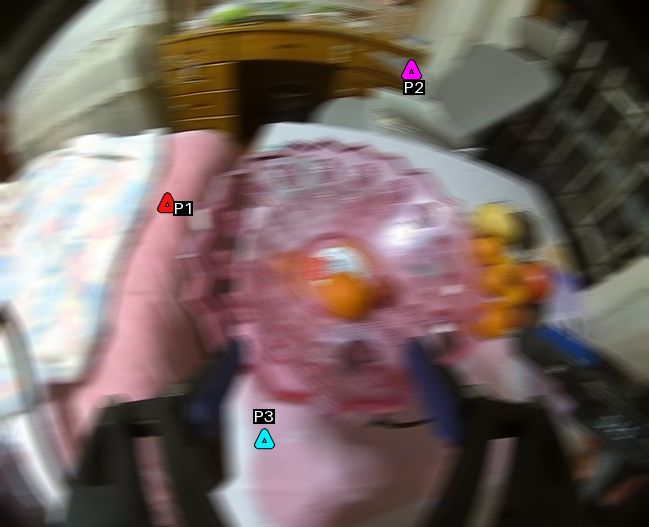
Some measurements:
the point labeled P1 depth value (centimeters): 42
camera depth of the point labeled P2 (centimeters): 69
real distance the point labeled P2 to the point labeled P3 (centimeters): 115
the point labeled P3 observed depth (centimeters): 19
